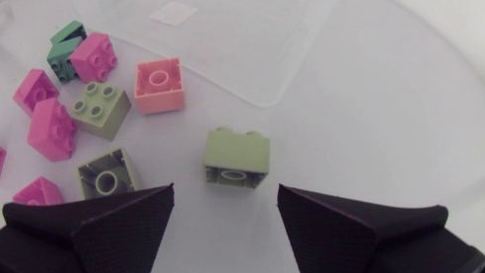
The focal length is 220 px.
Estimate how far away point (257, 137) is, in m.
0.111
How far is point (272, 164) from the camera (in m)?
0.139
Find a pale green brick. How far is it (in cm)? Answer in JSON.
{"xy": [238, 156], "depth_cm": 10.6}
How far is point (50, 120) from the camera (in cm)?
10.8
